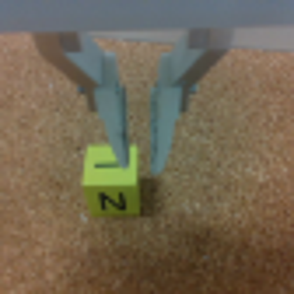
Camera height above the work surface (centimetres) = 22.0
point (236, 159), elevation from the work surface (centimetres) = 0.0
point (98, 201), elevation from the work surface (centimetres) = 1.9
